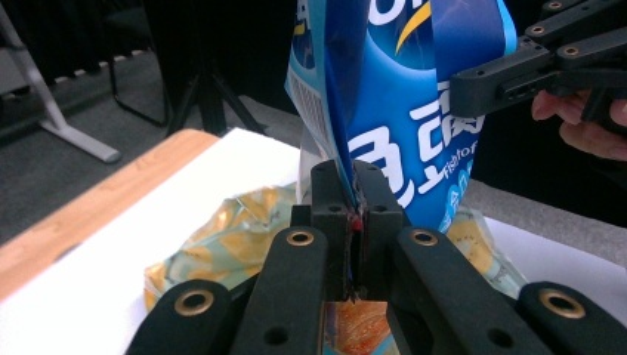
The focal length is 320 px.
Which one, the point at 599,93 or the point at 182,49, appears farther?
the point at 182,49

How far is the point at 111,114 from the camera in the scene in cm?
160.3

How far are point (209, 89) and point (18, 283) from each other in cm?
117.9

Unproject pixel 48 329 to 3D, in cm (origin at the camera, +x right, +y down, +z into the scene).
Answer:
(-21.4, 12.4, 25.8)

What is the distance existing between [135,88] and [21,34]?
0.54 meters

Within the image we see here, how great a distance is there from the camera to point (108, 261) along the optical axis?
0.31m

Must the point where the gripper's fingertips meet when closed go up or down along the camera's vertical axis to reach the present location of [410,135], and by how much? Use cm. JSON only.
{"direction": "up", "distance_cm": 2.4}

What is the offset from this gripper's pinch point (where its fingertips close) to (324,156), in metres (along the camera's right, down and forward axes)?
(-0.006, -0.015, 0.015)

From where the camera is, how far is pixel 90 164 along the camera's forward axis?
1327mm

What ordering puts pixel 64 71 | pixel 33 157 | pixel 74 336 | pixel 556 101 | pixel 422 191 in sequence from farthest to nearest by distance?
pixel 64 71
pixel 33 157
pixel 74 336
pixel 556 101
pixel 422 191

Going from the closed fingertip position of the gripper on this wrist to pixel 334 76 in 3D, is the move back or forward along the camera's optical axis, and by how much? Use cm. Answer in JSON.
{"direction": "back", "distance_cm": 2.4}

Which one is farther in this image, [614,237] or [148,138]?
[148,138]

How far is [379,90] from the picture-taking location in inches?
4.82

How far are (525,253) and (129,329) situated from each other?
15.35 inches

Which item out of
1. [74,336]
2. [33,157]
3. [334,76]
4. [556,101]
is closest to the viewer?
[334,76]

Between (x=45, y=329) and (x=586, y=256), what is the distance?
0.52 metres

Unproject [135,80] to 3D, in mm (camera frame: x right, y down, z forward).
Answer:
(-1041, -568, 1874)

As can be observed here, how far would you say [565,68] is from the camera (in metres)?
0.13

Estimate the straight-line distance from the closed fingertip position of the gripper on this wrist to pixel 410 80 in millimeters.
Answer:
54

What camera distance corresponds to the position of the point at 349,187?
0.09 meters

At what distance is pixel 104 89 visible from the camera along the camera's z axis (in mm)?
1794

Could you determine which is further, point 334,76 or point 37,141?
point 37,141

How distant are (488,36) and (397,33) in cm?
5.3

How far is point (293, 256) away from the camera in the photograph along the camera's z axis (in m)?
0.07

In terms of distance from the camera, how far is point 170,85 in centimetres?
134.4

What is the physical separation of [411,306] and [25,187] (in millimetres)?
1598

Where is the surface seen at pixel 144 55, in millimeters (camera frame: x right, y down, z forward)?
(-1138, -825, 2156)
